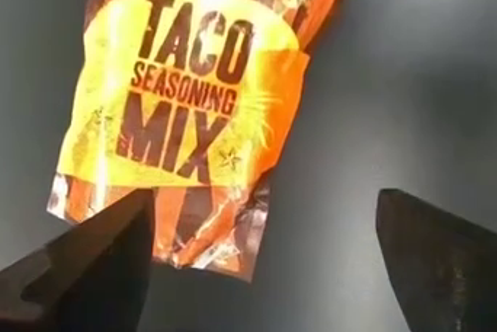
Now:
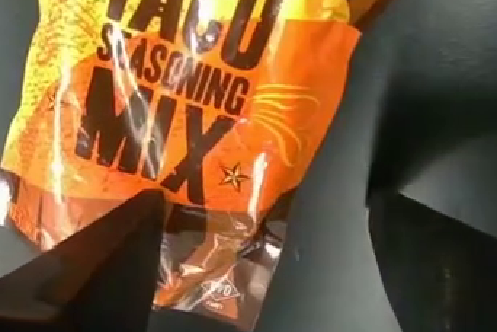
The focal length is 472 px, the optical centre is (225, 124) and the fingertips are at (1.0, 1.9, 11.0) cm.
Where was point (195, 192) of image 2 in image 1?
[203, 174]
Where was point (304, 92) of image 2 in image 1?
[273, 97]
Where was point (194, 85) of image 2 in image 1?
[199, 97]
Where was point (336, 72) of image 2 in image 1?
[294, 82]
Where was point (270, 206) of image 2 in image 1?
[256, 180]
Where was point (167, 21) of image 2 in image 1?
[179, 56]
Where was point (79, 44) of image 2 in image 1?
[118, 77]
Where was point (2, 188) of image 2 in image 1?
[58, 187]
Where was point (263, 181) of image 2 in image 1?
[250, 161]
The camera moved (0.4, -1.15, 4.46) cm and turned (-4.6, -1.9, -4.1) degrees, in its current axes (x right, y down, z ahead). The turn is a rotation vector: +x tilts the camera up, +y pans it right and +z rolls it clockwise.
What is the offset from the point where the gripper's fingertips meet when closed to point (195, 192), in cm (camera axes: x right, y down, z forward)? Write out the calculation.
Same point in image 1: (203, 174)
Lens distortion: small
With the camera's turn undone = (203, 174) rotated by (4.6, 1.9, 4.1) degrees = (217, 135)
Shift in y = 135 - 192 = -57 px
Pixels from centre = 135 - 124 = 11 px
Depth = (focal length * move down - pixels from centre * move ahead) / shift = (472 * (-1.15) - 11 * 4.46) / (-57) = (-542.8 - 49.06) / (-57) = -591.86 / (-57) = 10.4 cm
Right of the camera = (x - centre x) * depth / focal length = (195 - 225) * 10.4 / 472 = -0.7 cm
Down from the camera = (y - centre y) * depth / focal length = (192 - 124) * 10.4 / 472 = 1.5 cm
Offset = (right, down, depth) - fingertips = (-0.7, 1.5, 10.4) - (1.0, 1.9, 11.0) = (-1.7, -0.4, -0.6) cm
If I closed now, would that point be between the fingertips? yes
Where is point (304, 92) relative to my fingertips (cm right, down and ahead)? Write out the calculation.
Same point in image 1: (273, 97)
Lens distortion: small
With the camera's turn undone = (273, 97) rotated by (4.6, 1.9, 4.1) degrees = (292, 63)
Shift in y = 63 - 92 = -29 px
Pixels from centre = 63 - 124 = -61 px
Depth = (focal length * move down - pixels from centre * move ahead) / shift = (472 * (-1.15) - (-61) * 4.46) / (-29) = (-542.8 - (-272.06)) / (-29) = -270.74 / (-29) = 9.3 cm
Right of the camera = (x - centre x) * depth / focal length = (304 - 225) * 9.3 / 472 = 1.6 cm
Down from the camera = (y - centre y) * depth / focal length = (92 - 124) * 9.3 / 472 = -0.6 cm
Offset = (right, down, depth) - fingertips = (1.6, -0.6, 9.3) - (1.0, 1.9, 11.0) = (0.6, -2.5, -1.7) cm
If I closed now, would that point be between the fingertips? no
